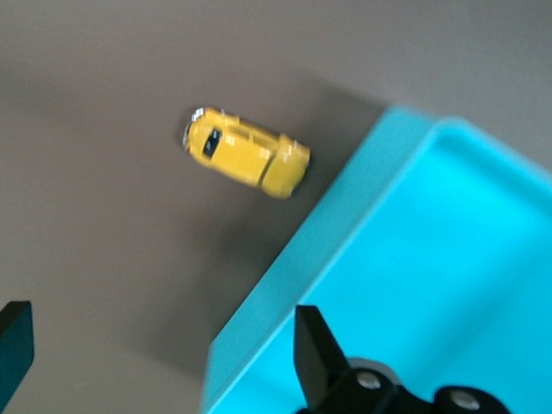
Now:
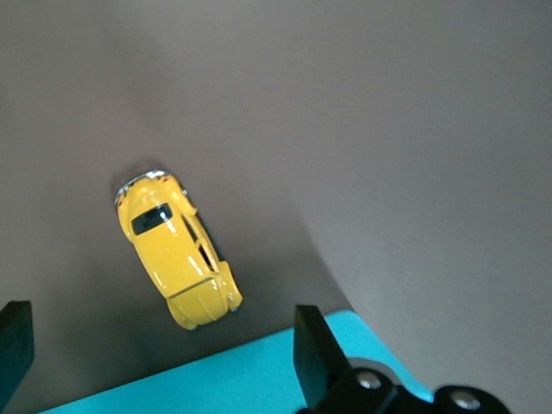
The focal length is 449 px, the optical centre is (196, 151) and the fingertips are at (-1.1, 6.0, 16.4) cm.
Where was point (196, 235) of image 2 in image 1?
[247, 133]
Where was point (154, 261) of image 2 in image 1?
[233, 168]
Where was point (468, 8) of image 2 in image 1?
out of view
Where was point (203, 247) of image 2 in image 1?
[257, 136]
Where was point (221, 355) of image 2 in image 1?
[323, 199]
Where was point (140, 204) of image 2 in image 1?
[200, 139]
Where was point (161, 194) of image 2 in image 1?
[208, 124]
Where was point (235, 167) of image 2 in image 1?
[242, 72]
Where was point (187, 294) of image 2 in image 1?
[268, 175]
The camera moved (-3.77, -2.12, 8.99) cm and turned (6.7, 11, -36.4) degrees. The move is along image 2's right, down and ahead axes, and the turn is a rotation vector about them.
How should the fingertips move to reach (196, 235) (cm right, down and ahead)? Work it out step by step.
Same point in image 1: (247, 133)
Lens distortion: small
Without the rotation = (247, 133) rotated by (-6.7, -11, 36.4) degrees = (151, 189)
Parallax in y = 189 − 235 = -46 px
Pixels from centre = 189 − 151 = 38 px
Depth = (focal length × move down − pixels from centre × move ahead) ÷ parallax = (449 × (-2.12) − 38 × 8.99) ÷ (-46) = (-951.88 − 341.62) ÷ (-46) = -1293.5 ÷ (-46) = 28.1 cm
Right of the camera = (x − centre x) × depth ÷ focal length = (196 − 196) × 28.1 ÷ 449 = 0.0 cm
Down from the camera = (y − centre y) × depth ÷ focal length = (235 − 151) × 28.1 ÷ 449 = 5.3 cm
From the fingertips = (right, down, depth) − fingertips = (0.0, 5.3, 28.1) − (-1.1, 6.0, 16.4) = (1.1, -0.7, 11.7) cm
Between the fingers? no
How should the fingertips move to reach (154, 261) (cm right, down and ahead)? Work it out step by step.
Same point in image 1: (233, 168)
Lens distortion: small
Without the rotation = (233, 168) rotated by (-6.7, -11, 36.4) degrees = (118, 210)
Parallax in y = 210 − 261 = -51 px
Pixels from centre = 210 − 151 = 59 px
Depth = (focal length × move down − pixels from centre × move ahead) ÷ parallax = (449 × (-2.12) − 59 × 8.99) ÷ (-51) = (-951.88 − 530.41) ÷ (-51) = -1482.29 ÷ (-51) = 29.1 cm
Right of the camera = (x − centre x) × depth ÷ focal length = (154 − 196) × 29.1 ÷ 449 = -2.7 cm
Down from the camera = (y − centre y) × depth ÷ focal length = (261 − 151) × 29.1 ÷ 449 = 7.1 cm
From the fingertips = (right, down, depth) − fingertips = (-2.7, 7.1, 29.1) − (-1.1, 6.0, 16.4) = (-1.6, 1.1, 12.7) cm
Between the fingers? no
